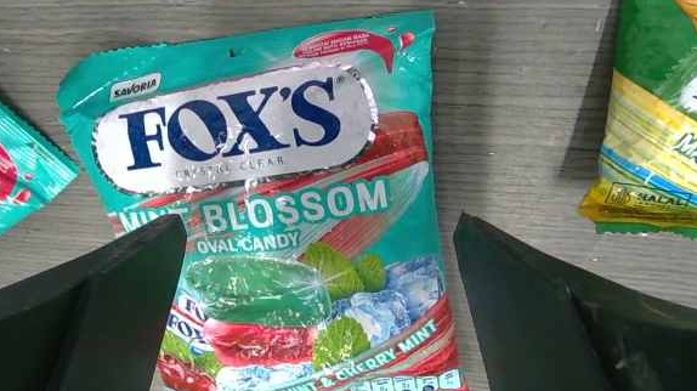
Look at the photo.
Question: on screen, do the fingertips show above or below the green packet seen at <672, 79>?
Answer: Below

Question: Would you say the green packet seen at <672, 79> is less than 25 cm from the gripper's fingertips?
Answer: Yes

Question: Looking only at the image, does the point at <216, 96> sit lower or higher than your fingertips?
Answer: Higher

